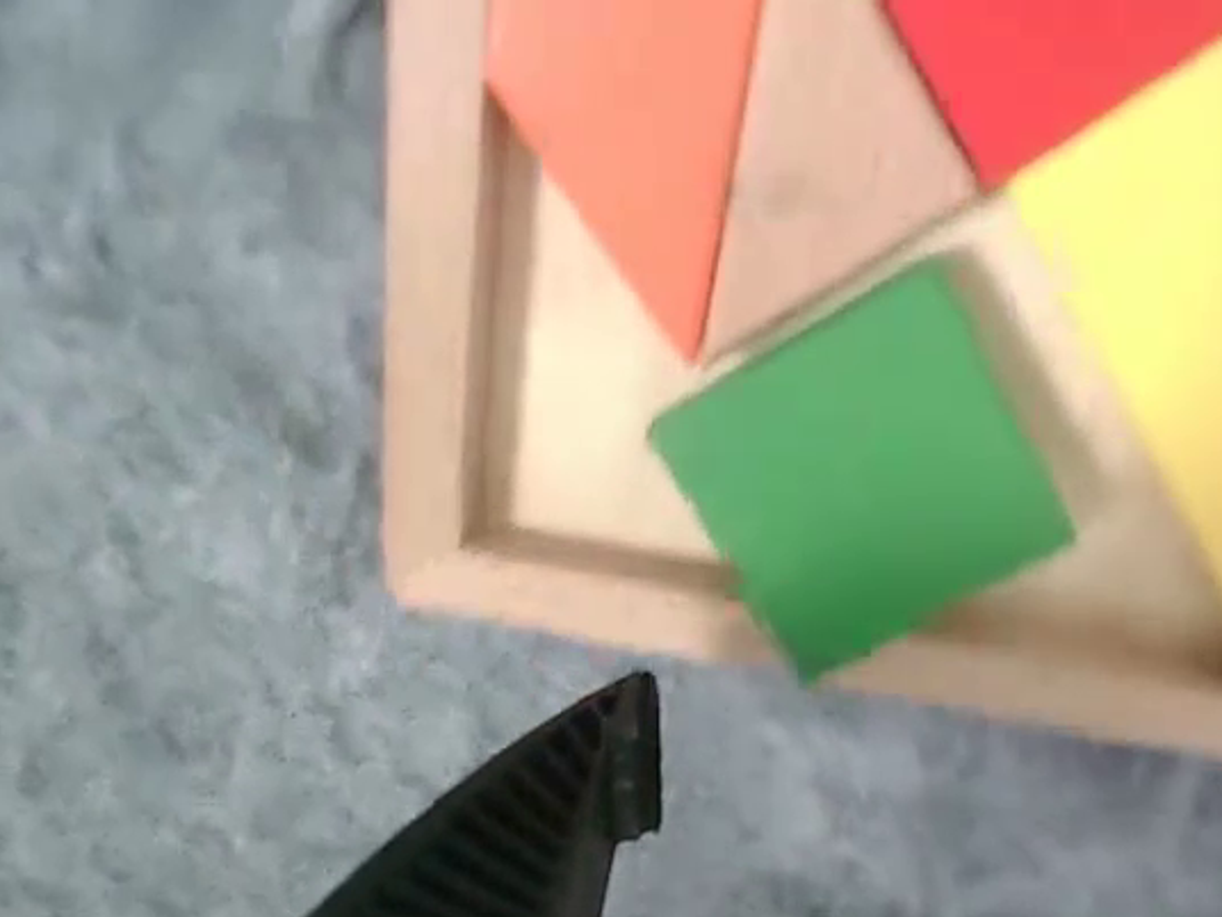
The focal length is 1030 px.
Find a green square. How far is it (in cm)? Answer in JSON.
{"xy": [865, 468], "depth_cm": 12.0}
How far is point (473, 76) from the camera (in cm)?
10.9
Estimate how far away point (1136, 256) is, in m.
0.109
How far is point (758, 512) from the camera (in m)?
0.124
